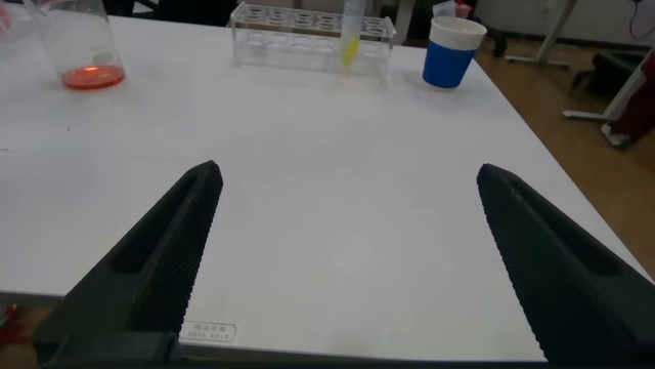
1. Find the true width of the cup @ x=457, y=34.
around 2.4 inches
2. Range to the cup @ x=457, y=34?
around 17.5 inches
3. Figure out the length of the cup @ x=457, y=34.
around 3.9 inches
